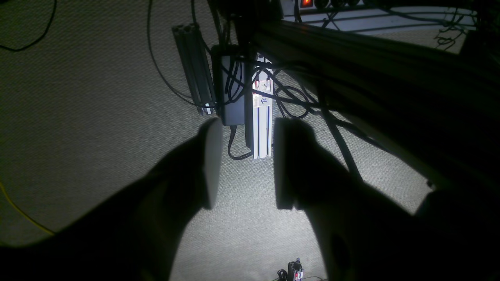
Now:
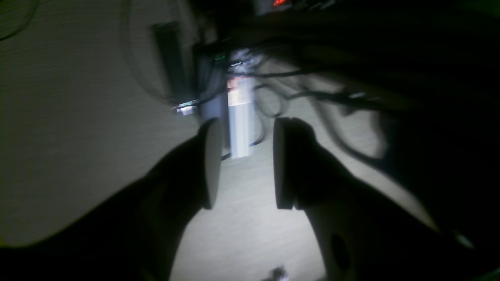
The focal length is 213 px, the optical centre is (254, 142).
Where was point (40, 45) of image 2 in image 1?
[75, 47]
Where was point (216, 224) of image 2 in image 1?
[237, 217]
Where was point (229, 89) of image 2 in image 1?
[253, 90]
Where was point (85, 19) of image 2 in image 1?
[114, 21]
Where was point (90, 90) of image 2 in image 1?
[120, 90]
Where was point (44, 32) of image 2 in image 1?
[78, 35]
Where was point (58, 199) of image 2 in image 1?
[95, 187]
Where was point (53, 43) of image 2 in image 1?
[87, 45]
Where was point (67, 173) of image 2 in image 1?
[102, 165]
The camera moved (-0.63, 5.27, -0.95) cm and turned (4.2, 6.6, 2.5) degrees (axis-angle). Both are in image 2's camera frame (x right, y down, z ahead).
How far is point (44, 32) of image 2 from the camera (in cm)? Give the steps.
Match in image 1: (78, 35)
Lens distortion: too large to triangulate
Depth ≈ 48.9 cm
